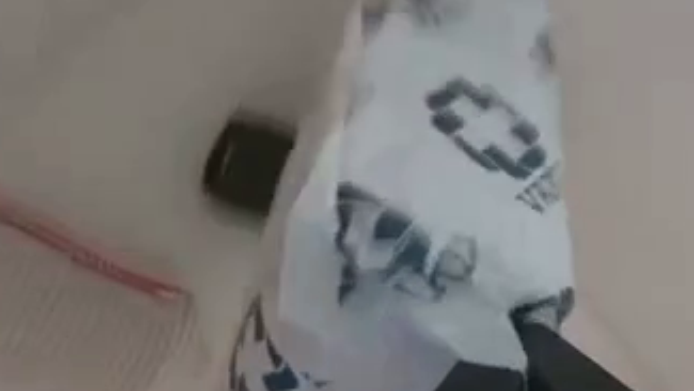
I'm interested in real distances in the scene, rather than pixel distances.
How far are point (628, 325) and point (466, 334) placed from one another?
0.287 metres

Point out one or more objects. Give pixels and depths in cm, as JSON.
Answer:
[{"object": "red strip", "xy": [43, 295], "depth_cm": 27.3}, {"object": "black cylinder", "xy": [250, 161], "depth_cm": 29.9}]

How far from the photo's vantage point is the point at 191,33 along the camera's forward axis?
11.51 inches

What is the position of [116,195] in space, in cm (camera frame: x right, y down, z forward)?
(-8.7, 0.0, 28.3)

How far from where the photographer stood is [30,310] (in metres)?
0.272

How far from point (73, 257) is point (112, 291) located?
0.74 inches

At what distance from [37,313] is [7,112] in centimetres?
7.4

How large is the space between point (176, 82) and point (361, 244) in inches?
8.23

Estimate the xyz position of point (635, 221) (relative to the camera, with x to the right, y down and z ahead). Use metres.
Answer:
(0.126, 0.011, 0.287)

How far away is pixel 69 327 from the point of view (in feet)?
0.904

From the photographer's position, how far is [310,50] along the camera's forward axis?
30.9 cm

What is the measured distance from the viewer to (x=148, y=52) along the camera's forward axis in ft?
0.942

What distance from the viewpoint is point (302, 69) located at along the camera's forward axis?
1.009ft

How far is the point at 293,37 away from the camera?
307 millimetres

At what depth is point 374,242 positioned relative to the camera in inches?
3.93
